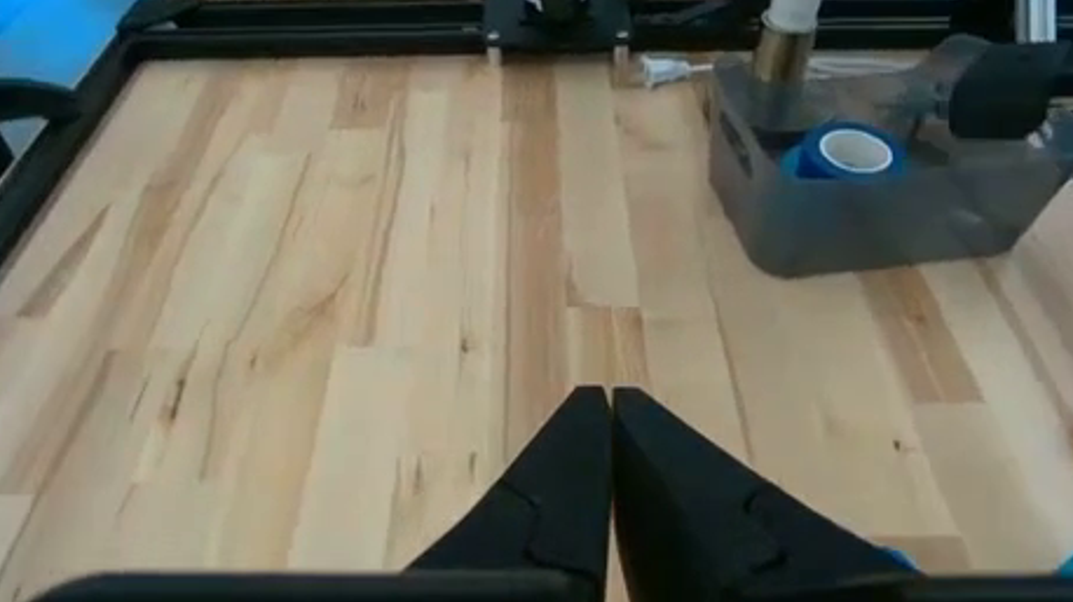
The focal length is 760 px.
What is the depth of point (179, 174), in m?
0.543
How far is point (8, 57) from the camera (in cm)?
233.5
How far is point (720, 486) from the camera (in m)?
0.074
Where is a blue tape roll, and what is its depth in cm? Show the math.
Pixel: (846, 151)
Endpoints: (795, 151), (900, 151)
Size in the image = 900 - 795 = 105 px
Physical size ~ 6.0 cm
Distance from the camera = focal length * physical size / size in the image = 760 * 6.0 / 105 = 43.4 cm
